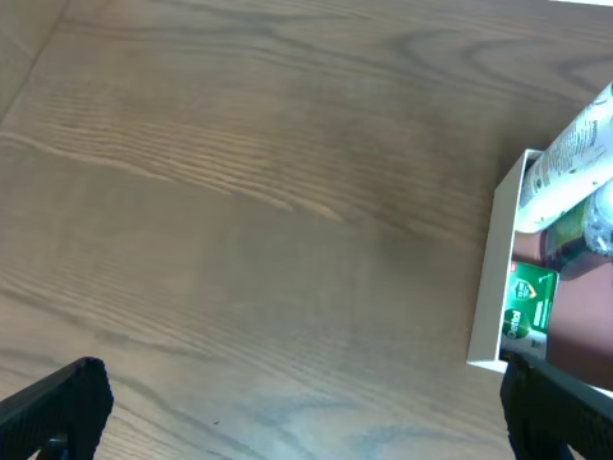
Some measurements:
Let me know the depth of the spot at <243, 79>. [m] approximately 0.551 m
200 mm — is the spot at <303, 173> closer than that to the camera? nope
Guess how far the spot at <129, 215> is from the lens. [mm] approximately 506 mm
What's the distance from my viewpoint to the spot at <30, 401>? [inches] approximately 2.7 in
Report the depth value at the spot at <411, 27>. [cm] approximately 54.4 cm
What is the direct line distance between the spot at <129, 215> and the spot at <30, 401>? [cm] approximately 47.2 cm
